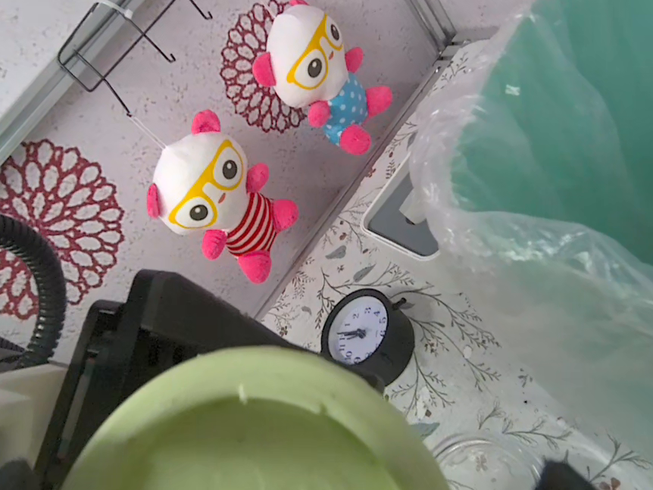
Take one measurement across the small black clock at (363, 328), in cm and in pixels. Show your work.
Physical span ≈ 9.3 cm
Endpoints: (333, 309), (411, 358)
Span in pixels = √((411 - 333)² + (358 - 309)²) = 92 px
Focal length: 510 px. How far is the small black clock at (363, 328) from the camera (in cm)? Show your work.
Distance from the camera = focal length · physical span / span in pixels = 510 · 9.3 / 92 = 51.6 cm
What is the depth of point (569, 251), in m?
0.148
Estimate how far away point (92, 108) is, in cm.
61.6
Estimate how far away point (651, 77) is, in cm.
27.4
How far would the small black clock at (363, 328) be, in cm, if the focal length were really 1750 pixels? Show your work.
Distance from the camera = focal length · physical span / span in pixels = 1750 · 9.3 / 92 = 176.9 cm
